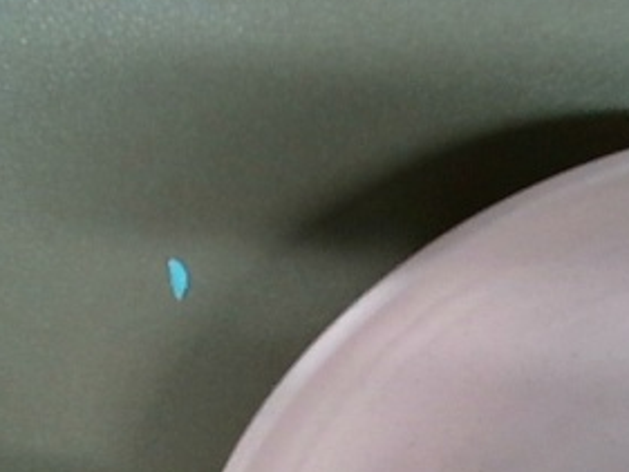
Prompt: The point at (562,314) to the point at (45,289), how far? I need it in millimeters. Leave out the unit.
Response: 93

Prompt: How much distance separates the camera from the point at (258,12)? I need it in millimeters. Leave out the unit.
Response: 149

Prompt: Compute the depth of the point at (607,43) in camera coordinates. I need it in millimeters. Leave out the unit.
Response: 152

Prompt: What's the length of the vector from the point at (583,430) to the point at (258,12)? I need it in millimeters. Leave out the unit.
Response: 94

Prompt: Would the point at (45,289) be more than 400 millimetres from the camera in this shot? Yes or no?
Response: no

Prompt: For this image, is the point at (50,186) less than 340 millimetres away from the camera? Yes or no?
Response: yes

